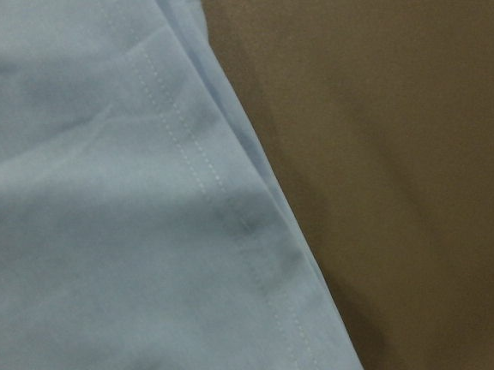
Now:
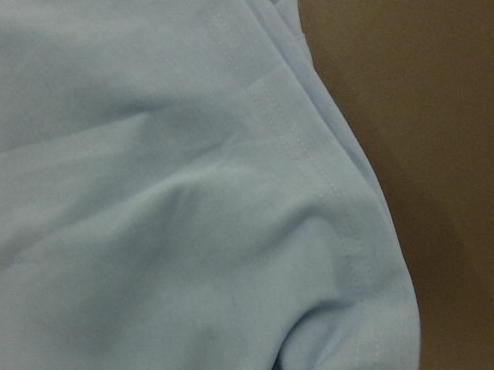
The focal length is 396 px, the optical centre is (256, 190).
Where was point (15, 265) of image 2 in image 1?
out of view
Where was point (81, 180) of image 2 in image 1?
out of view
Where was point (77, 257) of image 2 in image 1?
out of view
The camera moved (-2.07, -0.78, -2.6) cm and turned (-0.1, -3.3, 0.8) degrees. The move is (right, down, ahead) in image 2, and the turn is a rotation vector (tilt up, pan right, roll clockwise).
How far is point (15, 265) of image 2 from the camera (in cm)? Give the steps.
Same point in image 1: out of view, so can't triangulate
Estimated depth ≈ 17.3 cm
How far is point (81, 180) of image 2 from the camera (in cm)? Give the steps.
Same point in image 1: out of view, so can't triangulate
Estimated depth ≈ 17.5 cm
